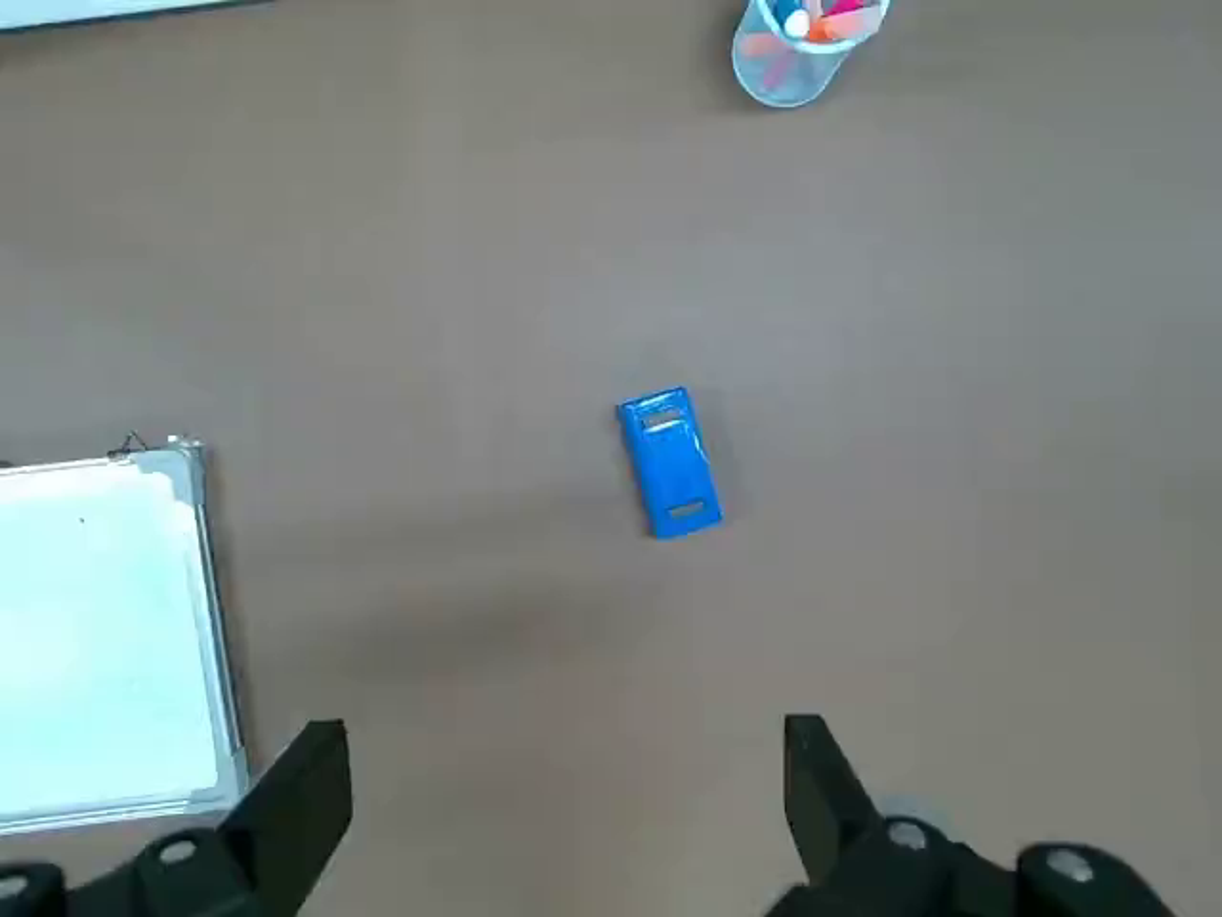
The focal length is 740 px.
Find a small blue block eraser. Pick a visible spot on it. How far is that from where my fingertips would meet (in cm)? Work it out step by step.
Where the fingertips would meet: at (573, 721), depth ≈ 15.6 cm
Small blue block eraser: at (659, 425), depth ≈ 55.7 cm
Ahead = object depth - fingertip depth = 55.7 - 15.6 = 40.1 cm
Right of the fingertips ≈ 4.3 cm
Down from the fingertips ≈ -8.2 cm
Straight-line distance = sqrt(ahead^2 + right^2 + down^2) = sqrt(40.1^2 + 4.3^2 + (-8.2)^2) = 41.2 cm
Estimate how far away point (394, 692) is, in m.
0.602
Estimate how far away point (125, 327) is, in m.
0.580
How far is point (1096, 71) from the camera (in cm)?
56.9
